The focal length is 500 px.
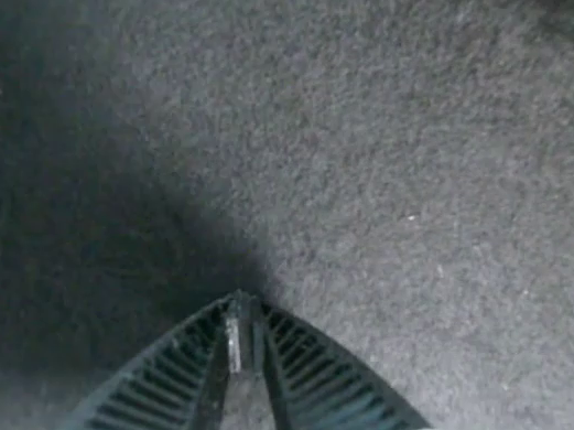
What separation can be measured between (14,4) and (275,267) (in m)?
0.087

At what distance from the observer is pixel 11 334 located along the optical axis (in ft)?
0.381

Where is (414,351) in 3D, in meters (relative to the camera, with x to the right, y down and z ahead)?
(0.033, 0.035, 0.130)

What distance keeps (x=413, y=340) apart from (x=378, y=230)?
30 millimetres

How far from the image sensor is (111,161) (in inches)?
4.70

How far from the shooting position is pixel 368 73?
12.6 centimetres

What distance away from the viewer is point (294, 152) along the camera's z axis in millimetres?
125

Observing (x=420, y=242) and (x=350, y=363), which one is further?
(x=420, y=242)

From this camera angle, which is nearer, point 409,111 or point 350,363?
point 350,363

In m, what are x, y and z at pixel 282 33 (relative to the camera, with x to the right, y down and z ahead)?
(-0.001, -0.044, 0.124)

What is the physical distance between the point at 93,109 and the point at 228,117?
3.2cm

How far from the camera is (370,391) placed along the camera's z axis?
0.091 metres

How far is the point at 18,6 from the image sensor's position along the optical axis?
11.6 cm

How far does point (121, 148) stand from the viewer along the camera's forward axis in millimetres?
120

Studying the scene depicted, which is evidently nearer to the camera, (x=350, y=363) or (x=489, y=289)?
(x=350, y=363)

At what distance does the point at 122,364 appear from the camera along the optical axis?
0.390 feet

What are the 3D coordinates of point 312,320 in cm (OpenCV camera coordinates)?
(0.6, 2.7, 12.7)

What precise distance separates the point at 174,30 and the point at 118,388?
0.082 metres

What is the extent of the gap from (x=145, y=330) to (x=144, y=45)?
6.9 cm

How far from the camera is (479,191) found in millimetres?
130
